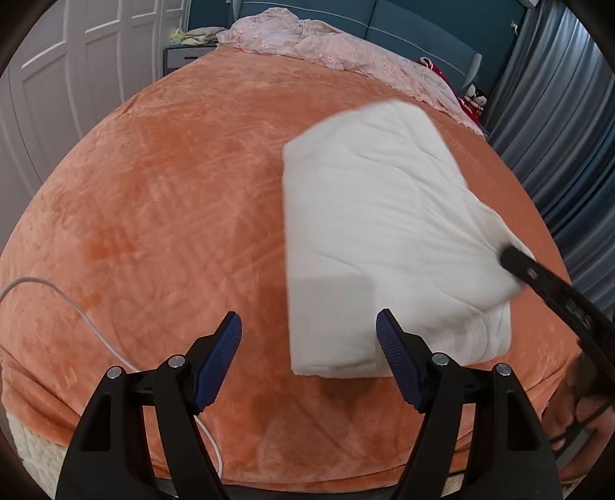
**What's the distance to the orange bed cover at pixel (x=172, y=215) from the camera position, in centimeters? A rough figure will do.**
27 centimeters.

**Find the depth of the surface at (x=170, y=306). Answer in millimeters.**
211 millimeters.

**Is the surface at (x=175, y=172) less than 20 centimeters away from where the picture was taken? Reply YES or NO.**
NO.

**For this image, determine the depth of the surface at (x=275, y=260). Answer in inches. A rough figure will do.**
11 inches.

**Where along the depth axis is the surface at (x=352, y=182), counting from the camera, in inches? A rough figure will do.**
8 inches.

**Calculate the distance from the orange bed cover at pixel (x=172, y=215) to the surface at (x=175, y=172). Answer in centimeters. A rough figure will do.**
9 centimeters.

